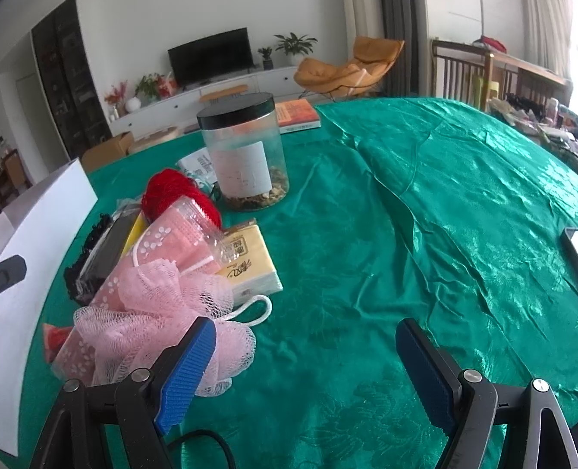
Between point x=151, y=115 and the tissue pack at x=251, y=257, the distance is three hundred eight centimetres.
From the look of it, the black-lidded jar at x=242, y=158 is twenty-six centimetres from the camera.
As the crow flies, the black-lidded jar at x=242, y=158 to the pouf at x=160, y=309 is seventeen centimetres.
The pouf at x=160, y=309 appears at a camera distance of fourteen centimetres.
In the depth comparison of point x=316, y=52 and the tissue pack at x=251, y=257, the closer one is the tissue pack at x=251, y=257.
